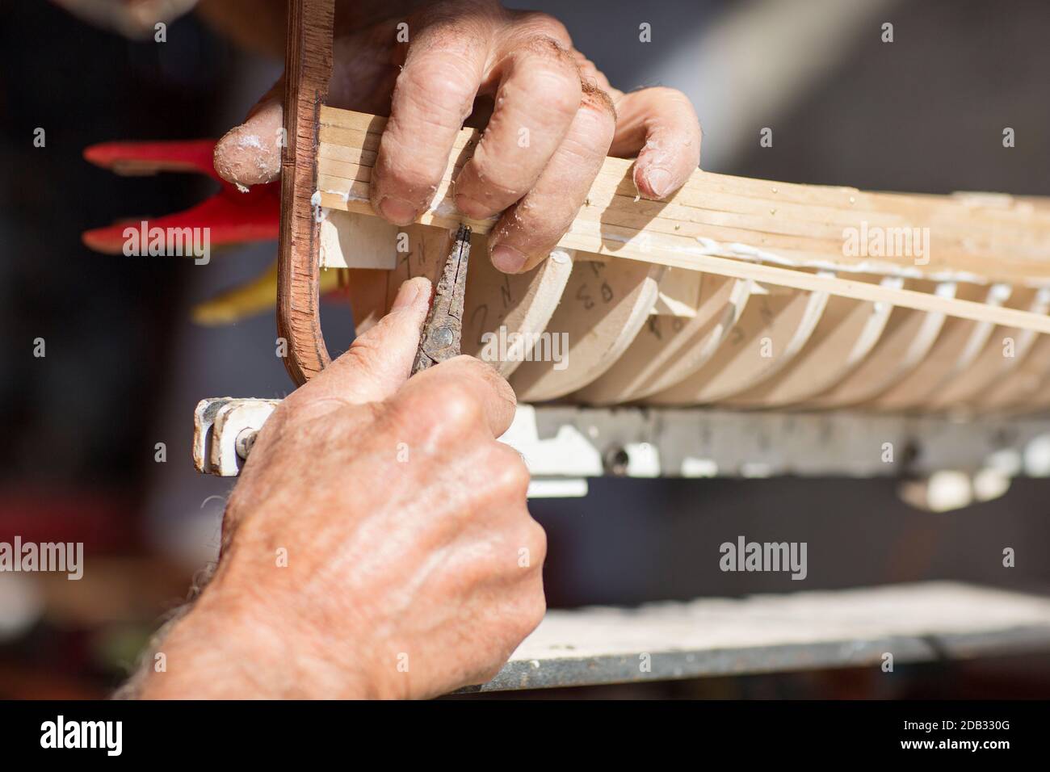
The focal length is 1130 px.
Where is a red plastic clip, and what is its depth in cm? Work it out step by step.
Position in the image: (208, 213)
Endpoints: (84, 157), (279, 217)
Size in pixels = √((279 - 84)² + (217 - 157)²) = 204 px
Physical size ≈ 6.3 cm
Depth = focal length · physical size / size in pixels = 1130 · 6.3 / 204 = 34.9 cm
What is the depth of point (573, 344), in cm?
35.0
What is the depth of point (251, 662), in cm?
24.7
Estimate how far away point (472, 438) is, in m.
0.273
